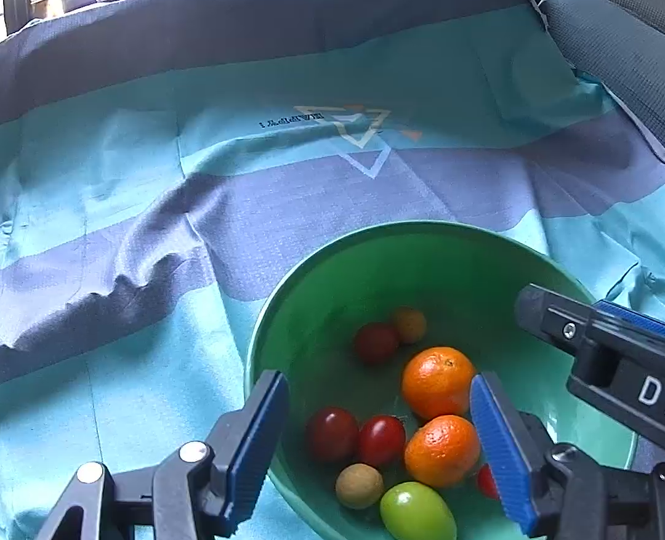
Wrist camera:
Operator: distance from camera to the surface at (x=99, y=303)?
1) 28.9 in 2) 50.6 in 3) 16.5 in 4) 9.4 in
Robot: 4
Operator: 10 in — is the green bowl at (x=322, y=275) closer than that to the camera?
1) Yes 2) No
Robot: 1
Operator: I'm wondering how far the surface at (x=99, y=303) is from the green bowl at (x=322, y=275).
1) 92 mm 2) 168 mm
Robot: 2
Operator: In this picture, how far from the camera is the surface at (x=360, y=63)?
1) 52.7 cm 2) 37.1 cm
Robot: 1
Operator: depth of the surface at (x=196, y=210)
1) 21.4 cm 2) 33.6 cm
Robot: 2
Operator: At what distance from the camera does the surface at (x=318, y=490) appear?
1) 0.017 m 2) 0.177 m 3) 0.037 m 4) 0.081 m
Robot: 2
